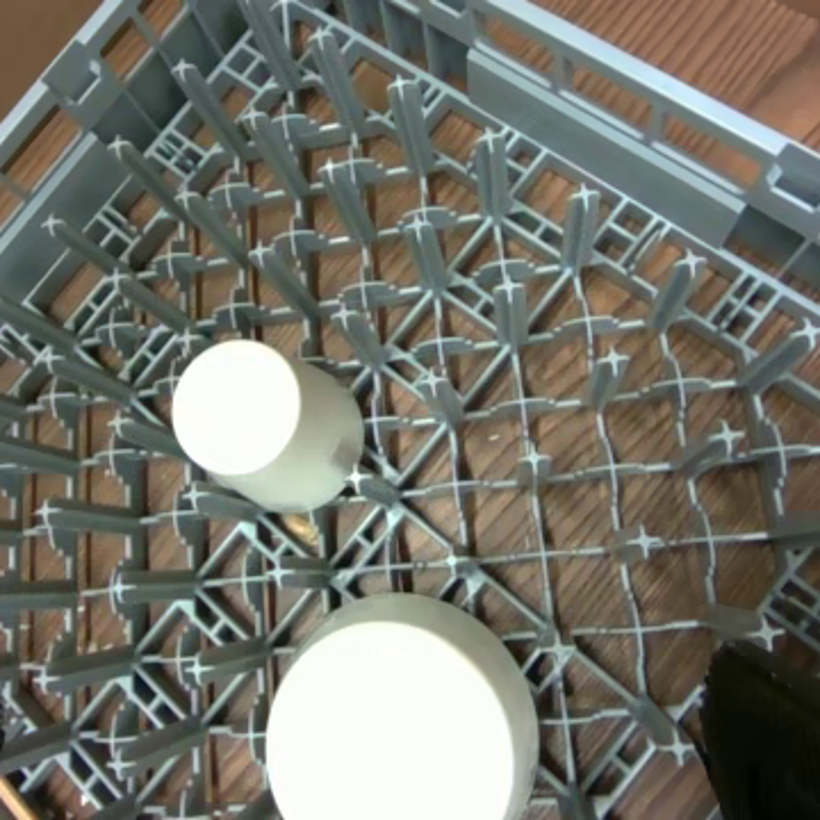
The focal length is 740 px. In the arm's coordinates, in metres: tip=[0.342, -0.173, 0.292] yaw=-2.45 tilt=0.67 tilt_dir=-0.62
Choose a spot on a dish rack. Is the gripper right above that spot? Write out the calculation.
Dish rack: at (711, 376)
Going straight down, the gripper lands at: (461, 603)
Error right in the picture: about 0.125 m
Error up in the picture: about 0.111 m
Picture right, in the arm's axes = (cos(yaw), sin(yaw)) = (cos(-2.45), sin(-2.45)) = (-0.770, -0.638)
Picture up, in the arm's axes = (-sin(yaw), cos(yaw)) = (0.638, -0.770)
Move = error right * picture right + error up * picture up = 0.125 * (-0.770, -0.638) + 0.111 * (0.638, -0.770) = (-0.025, -0.165) m
Goal = tip + move = (0.342, -0.173) + (-0.025, -0.165) = (0.317, -0.338) m
Length of the move = sqrt((-0.025)^2 + (-0.165)^2) = 0.167 m
Lined up (within 0.02 m)? 0.167 >= 0.02, so no
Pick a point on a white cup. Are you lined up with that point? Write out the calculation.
White cup: at (267, 417)
Going straight down, the gripper lands at: (461, 603)
Error right in the picture: about -0.073 m
Error up in the picture: about 0.075 m
Picture right, in the arm's axes = (cos(yaw), sin(yaw)) = (cos(-2.45), sin(-2.45)) = (-0.770, -0.638)
Picture up, in the arm's axes = (-sin(yaw), cos(yaw)) = (0.638, -0.770)
Move = error right * picture right + error up * picture up = -0.073 * (-0.770, -0.638) + 0.075 * (0.638, -0.770) = (0.104, -0.011) m
Goal = tip + move = (0.342, -0.173) + (0.104, -0.011) = (0.446, -0.184) m
Length of the move = sqrt(0.104^2 + (-0.011)^2) = 0.105 m
Lined up (within 0.02 m)? 0.105 >= 0.02, so no
